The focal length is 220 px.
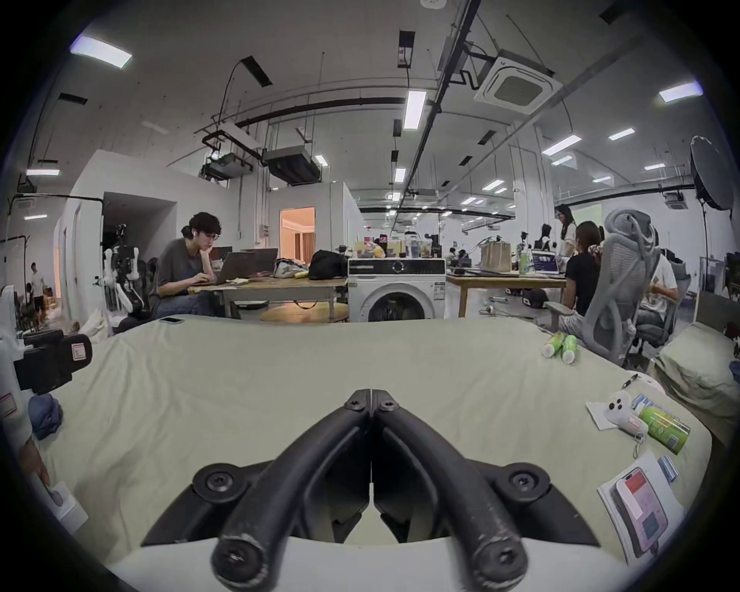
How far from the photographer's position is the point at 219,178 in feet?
15.234

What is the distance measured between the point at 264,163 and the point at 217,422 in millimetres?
6396

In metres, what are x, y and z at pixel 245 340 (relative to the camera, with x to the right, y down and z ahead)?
(-0.459, 0.164, 0.718)

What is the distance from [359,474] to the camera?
3.02 inches

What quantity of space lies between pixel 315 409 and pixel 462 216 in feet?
27.611

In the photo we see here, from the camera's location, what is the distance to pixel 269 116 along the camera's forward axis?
9.640 ft

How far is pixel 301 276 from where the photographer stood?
1.305m

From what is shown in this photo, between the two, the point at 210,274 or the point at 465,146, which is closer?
the point at 210,274

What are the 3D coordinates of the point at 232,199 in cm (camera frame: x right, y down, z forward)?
(-393.9, -276.8, 508.3)

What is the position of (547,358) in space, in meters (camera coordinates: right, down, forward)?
(0.529, 0.186, 0.496)

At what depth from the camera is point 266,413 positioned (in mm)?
347

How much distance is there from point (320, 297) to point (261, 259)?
558 millimetres

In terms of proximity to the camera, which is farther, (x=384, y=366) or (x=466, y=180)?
(x=466, y=180)

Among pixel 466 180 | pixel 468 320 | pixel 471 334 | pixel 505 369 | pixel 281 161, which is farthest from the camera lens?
pixel 466 180

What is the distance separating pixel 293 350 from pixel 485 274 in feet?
3.926

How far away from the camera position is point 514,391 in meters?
0.383

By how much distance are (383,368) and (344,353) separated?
14.3 centimetres

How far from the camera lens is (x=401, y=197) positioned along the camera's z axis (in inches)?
293.70

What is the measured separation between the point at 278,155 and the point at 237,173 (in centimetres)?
154.2

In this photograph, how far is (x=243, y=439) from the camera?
270mm

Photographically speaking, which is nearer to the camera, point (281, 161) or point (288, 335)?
point (288, 335)

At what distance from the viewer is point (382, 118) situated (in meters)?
5.123

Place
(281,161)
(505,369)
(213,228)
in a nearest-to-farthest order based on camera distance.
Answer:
1. (505,369)
2. (213,228)
3. (281,161)
